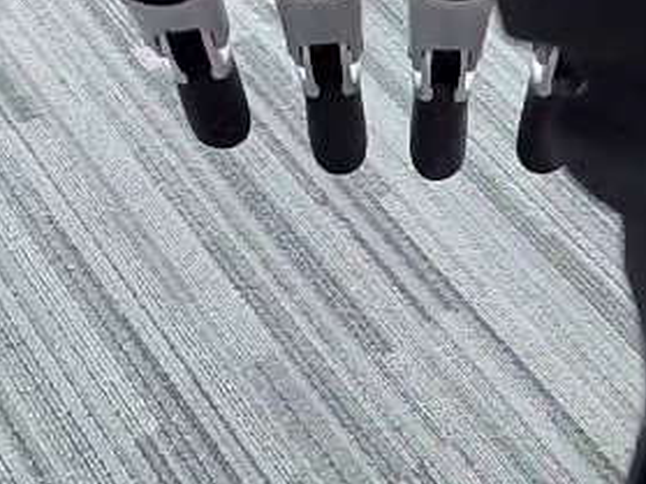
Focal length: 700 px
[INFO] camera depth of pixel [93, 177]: 65.8 cm
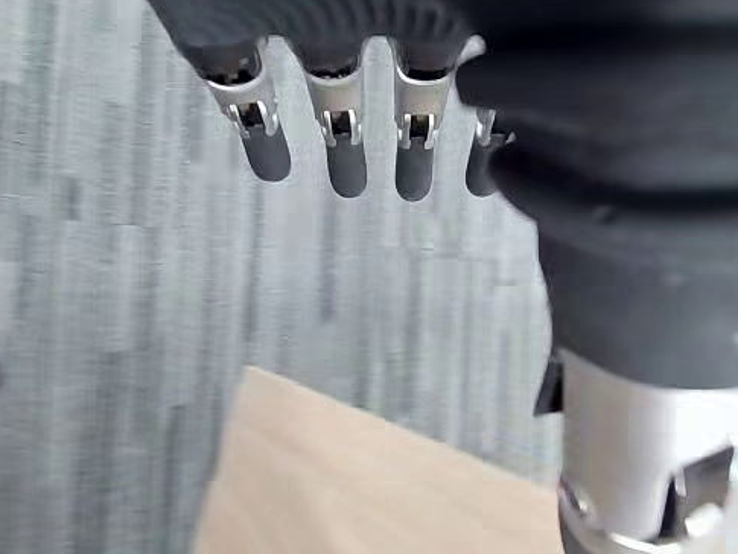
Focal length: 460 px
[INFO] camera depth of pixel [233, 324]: 63.6 cm
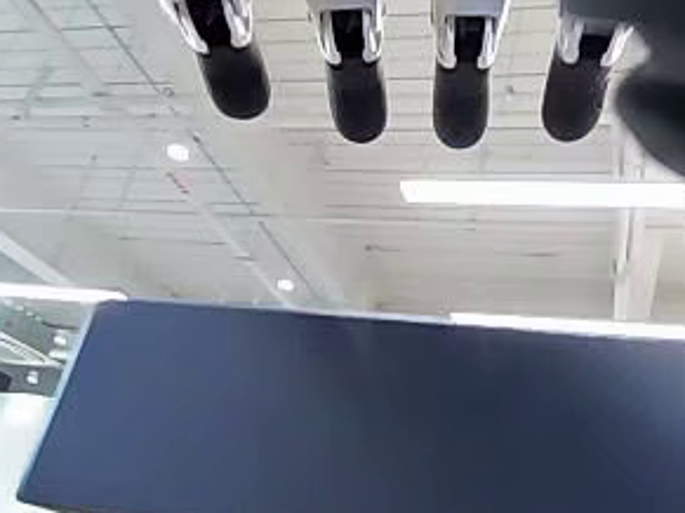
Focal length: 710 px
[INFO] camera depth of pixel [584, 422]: 13.8 cm
